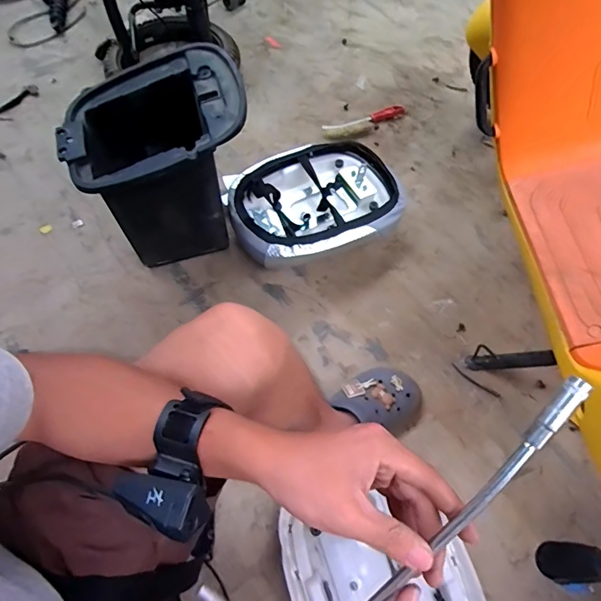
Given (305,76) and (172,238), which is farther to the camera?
(305,76)

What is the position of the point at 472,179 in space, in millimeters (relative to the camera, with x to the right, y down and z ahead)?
(416, -294, 1027)

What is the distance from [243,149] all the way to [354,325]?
0.528 m

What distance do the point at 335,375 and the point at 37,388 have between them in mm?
567

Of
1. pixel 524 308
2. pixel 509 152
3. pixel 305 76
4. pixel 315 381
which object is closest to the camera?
pixel 315 381

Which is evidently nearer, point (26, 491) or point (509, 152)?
point (26, 491)

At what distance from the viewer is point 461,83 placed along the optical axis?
3.819 feet

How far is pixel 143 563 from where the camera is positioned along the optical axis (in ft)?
1.458

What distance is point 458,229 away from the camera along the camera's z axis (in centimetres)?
96.6

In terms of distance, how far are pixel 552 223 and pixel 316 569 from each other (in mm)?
676

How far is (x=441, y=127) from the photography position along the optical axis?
3.601 feet

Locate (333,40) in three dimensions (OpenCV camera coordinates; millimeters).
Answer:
(95, -763, 1236)

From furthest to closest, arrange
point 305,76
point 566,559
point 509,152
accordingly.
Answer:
point 305,76, point 509,152, point 566,559

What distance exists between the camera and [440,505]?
27.9cm

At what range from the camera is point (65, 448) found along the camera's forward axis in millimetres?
353

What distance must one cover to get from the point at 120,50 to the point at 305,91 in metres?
0.470

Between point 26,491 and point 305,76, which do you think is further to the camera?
point 305,76

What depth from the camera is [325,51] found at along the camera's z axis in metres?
1.208

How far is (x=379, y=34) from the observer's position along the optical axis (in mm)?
1264

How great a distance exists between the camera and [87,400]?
34.5 centimetres

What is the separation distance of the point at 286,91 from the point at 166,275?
60.2 centimetres

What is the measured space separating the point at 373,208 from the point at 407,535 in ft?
2.353

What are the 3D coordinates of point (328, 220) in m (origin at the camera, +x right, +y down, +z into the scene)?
(0.059, -0.168, 0.897)
